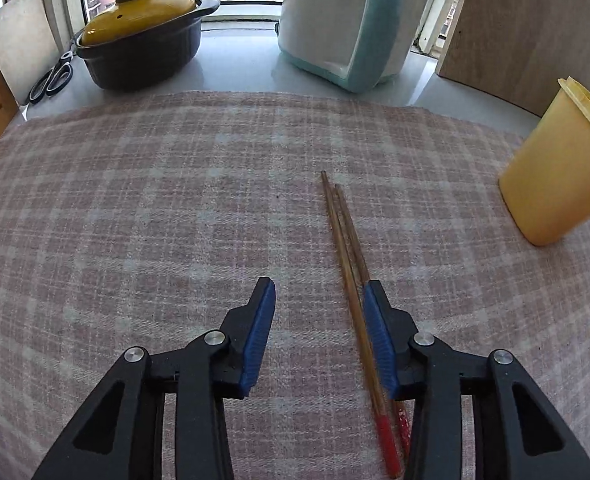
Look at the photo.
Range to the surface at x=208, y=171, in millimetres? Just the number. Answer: 195
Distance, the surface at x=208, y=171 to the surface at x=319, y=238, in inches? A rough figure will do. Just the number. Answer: 4
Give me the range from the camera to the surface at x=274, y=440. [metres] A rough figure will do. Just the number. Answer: 0.12
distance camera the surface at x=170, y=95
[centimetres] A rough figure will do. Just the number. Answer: 23
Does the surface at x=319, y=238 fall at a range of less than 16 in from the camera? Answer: yes
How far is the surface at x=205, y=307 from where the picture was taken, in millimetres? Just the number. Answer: 154
